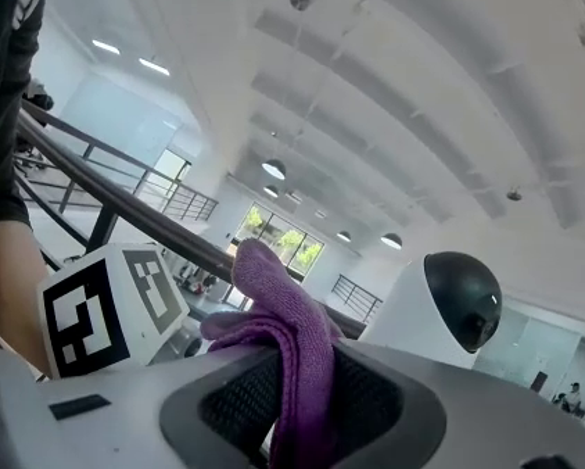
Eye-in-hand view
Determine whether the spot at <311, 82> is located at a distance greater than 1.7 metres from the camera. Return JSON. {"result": true}
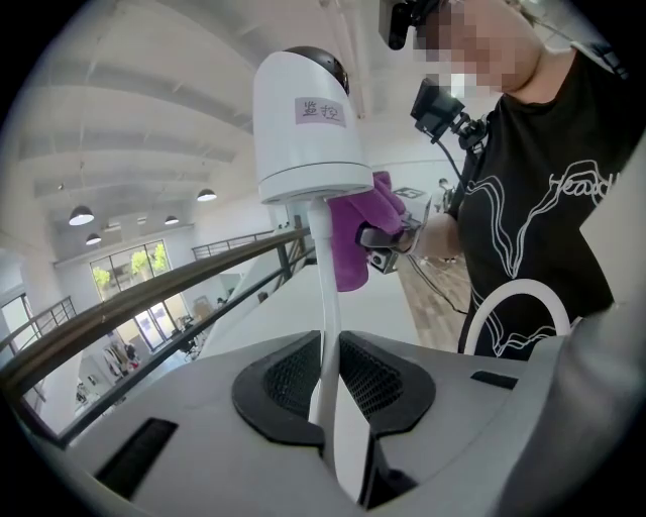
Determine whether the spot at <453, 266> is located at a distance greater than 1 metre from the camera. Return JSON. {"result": true}
